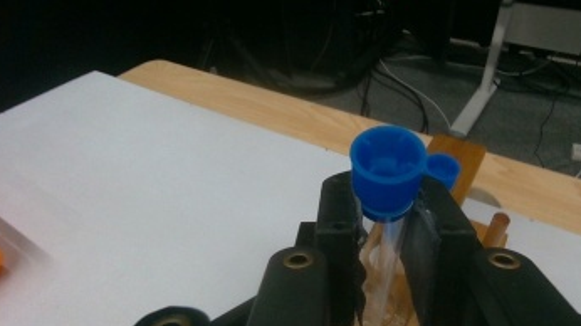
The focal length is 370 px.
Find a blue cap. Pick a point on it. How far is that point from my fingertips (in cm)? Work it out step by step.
Where the fingertips would meet: pixel (372, 205), depth: about 11.2 cm
Blue cap: pixel (387, 152), depth: about 7.2 cm
Ahead = object depth - fingertip depth = 7.2 - 11.2 = -4.0 cm
Right of the fingertips: about 0.0 cm
Down from the fingertips: about -1.3 cm
Distance = sqrt(ahead^2 + right^2 + down^2) = sqrt((-4.0)^2 + 0.0^2 + (-1.3)^2) = 4.2 cm
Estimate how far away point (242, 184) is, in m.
0.346
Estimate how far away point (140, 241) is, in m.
0.300
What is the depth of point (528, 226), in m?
0.299
